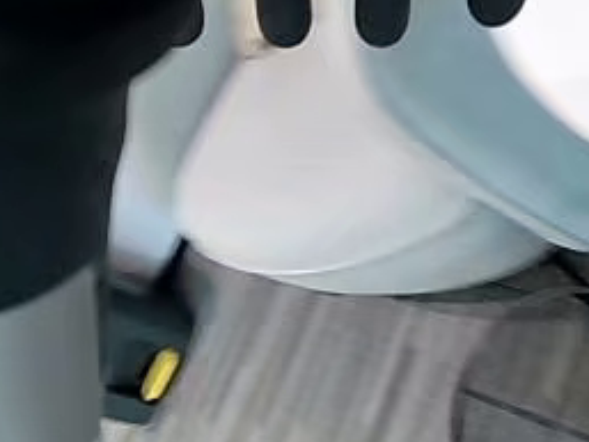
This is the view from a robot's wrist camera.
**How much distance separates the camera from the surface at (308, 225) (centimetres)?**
83.7 centimetres

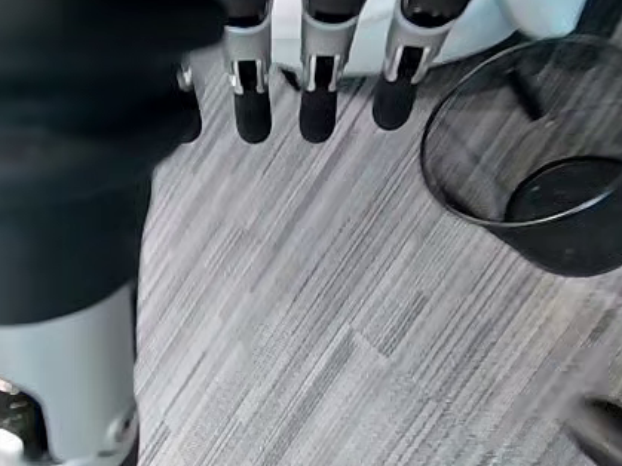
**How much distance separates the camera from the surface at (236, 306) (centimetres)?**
95.5 centimetres

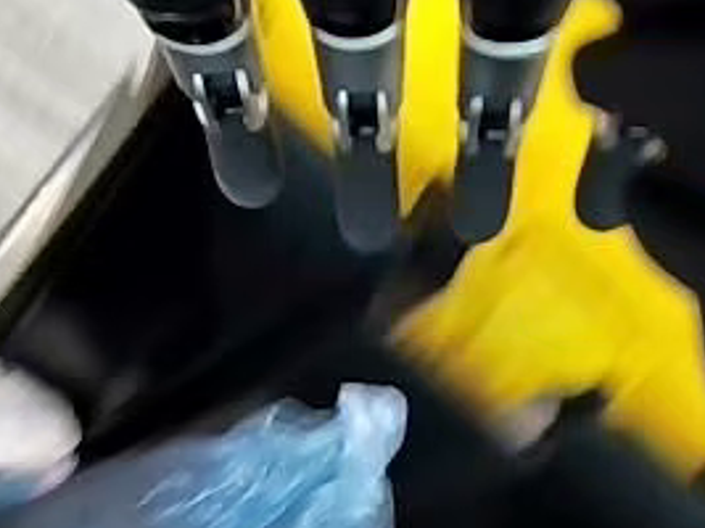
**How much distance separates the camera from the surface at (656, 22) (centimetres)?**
6.2 centimetres

